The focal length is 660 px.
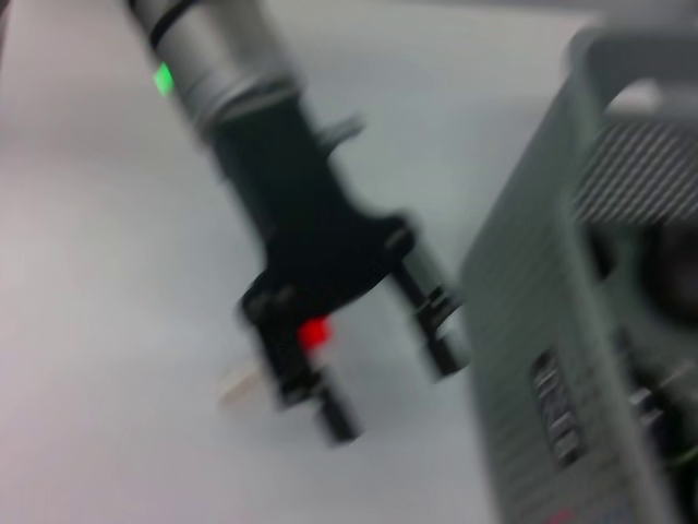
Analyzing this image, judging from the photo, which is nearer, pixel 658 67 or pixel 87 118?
pixel 658 67

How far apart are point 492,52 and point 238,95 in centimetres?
40.0

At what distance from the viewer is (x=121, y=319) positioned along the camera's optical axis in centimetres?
42.1

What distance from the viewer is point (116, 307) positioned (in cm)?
42.4

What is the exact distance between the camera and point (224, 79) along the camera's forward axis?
280 mm

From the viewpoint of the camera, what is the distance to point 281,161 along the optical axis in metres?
0.28

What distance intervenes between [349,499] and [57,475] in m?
0.16

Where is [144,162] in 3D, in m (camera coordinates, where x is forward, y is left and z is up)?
(0.484, 0.154, 0.076)

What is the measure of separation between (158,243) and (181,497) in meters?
0.17

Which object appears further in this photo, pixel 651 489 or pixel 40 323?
pixel 40 323

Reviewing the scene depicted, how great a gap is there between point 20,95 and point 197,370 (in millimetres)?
256

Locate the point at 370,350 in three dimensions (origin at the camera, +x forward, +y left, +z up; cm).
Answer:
(44.2, -1.0, -5.7)

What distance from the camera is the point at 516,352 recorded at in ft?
1.25

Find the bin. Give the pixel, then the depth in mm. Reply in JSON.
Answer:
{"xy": [544, 305], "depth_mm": 352}

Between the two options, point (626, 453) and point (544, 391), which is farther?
point (544, 391)

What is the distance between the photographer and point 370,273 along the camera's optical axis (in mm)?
284

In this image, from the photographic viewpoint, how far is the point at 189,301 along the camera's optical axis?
1.428 ft

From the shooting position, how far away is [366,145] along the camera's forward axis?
0.53 metres
